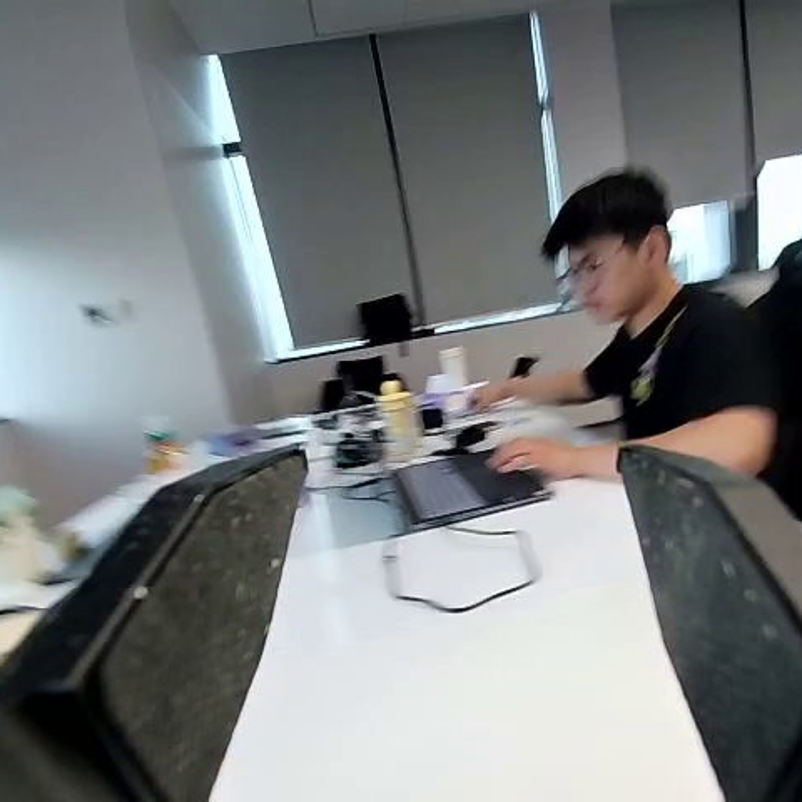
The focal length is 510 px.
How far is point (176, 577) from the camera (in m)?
0.063
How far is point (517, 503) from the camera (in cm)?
79.4
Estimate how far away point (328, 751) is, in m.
0.389
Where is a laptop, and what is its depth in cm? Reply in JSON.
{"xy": [458, 488], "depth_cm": 89.1}
